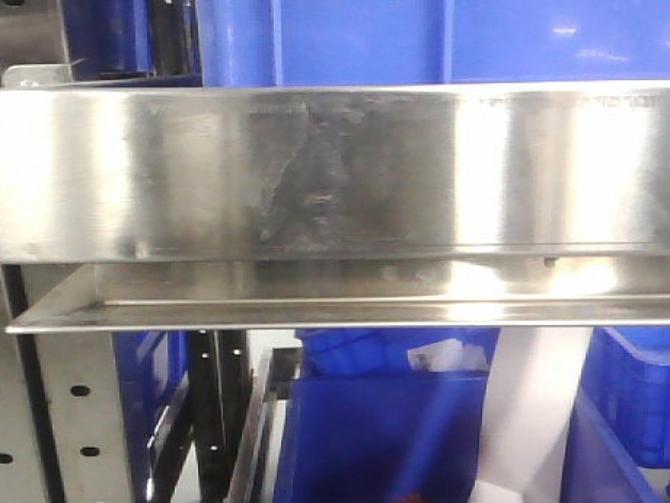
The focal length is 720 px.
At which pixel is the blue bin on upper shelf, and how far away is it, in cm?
(286, 2), 28.3 cm
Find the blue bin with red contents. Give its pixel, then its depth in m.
(334, 442), 0.920 m
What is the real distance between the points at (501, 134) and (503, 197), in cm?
2.5
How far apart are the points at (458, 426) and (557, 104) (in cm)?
68.8
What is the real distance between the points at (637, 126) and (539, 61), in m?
0.046
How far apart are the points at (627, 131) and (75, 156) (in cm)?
21.8
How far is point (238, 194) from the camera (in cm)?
28.7
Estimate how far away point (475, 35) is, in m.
0.285
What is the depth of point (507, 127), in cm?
28.0
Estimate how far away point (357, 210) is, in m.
0.290
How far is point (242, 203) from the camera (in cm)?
28.9
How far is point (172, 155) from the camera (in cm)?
28.3
